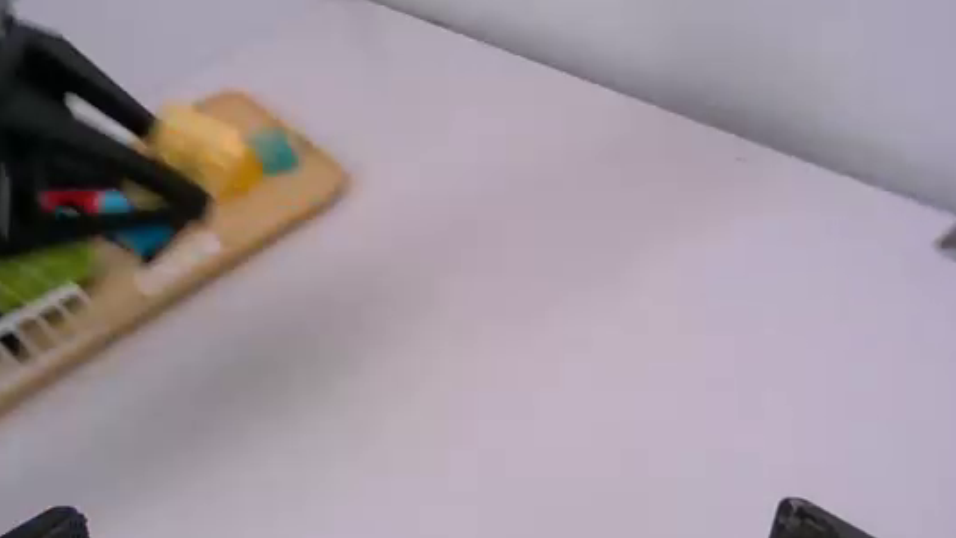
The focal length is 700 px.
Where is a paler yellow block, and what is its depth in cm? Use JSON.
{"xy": [202, 147], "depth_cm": 28.4}
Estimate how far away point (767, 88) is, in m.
0.46
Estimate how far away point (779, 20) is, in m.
0.42
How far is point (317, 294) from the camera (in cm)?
46.8
